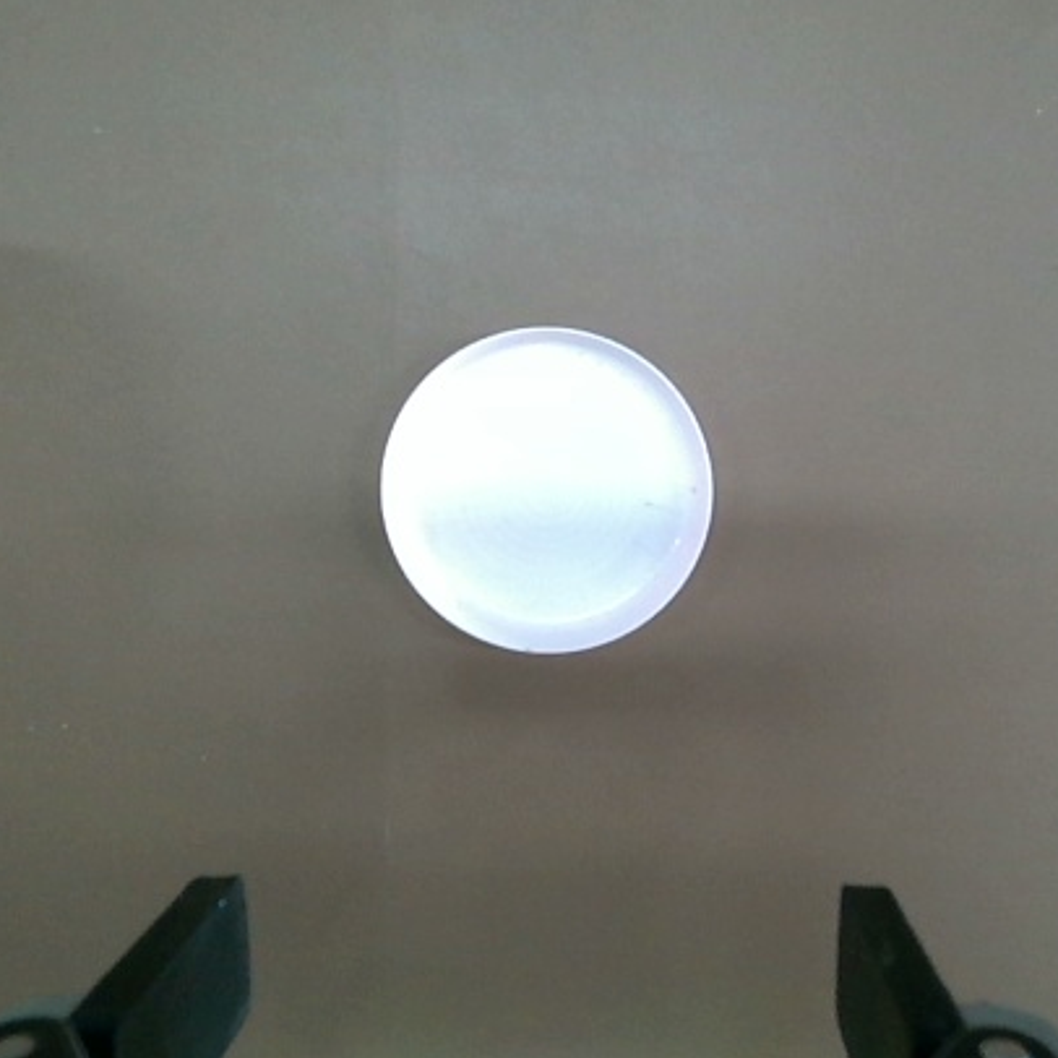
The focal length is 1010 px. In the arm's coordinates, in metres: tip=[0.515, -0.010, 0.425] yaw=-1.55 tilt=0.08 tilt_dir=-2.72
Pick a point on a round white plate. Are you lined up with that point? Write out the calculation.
Round white plate: pixel (545, 470)
Going straight down, the gripper lands at: (570, 507)
Offset right in the image ≈ -0.014 m
Offset up in the image ≈ 0.022 m
Image right, in the arm's axes = (cos(yaw), sin(yaw)) = (cos(-1.55), sin(-1.55)) = (0.021, -1.000)
Image up, in the arm's axes = (-sin(yaw), cos(yaw)) = (1.000, 0.021)
Move = offset right × image right + offset up × image up = -0.014 × (0.021, -1.000) + 0.022 × (1.000, 0.021) = (0.022, 0.014) m
Goal = tip + move = (0.515, -0.010) + (0.022, 0.014) = (0.537, 0.004) m
Distance to move = √(0.022² + 0.014²) = 0.026 m
Lined up (within 0.02 m)? 0.026 ≥ 0.02, so no
